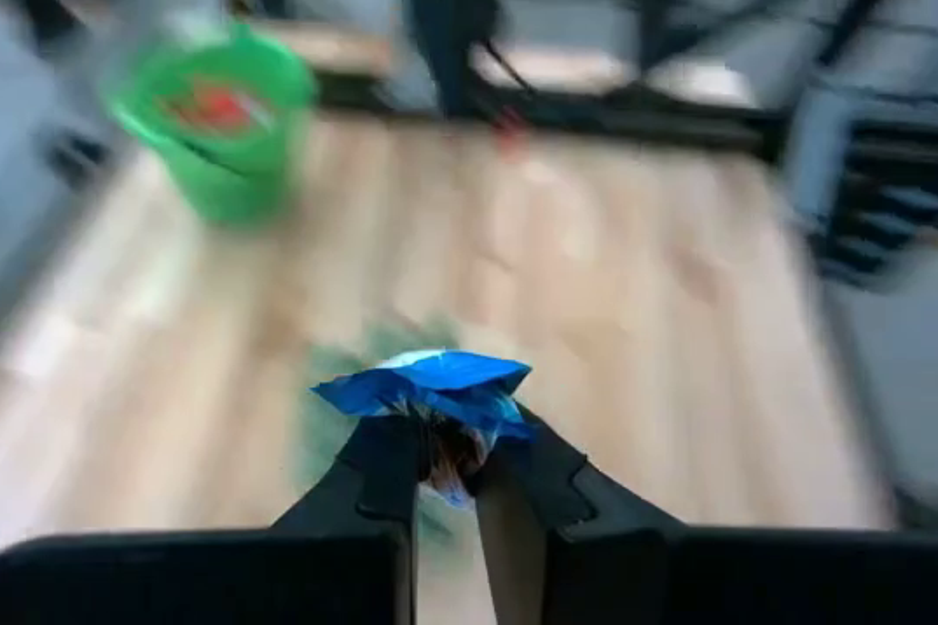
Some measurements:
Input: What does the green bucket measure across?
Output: My estimate is 158 mm.
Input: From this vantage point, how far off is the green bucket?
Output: 479 mm or so.
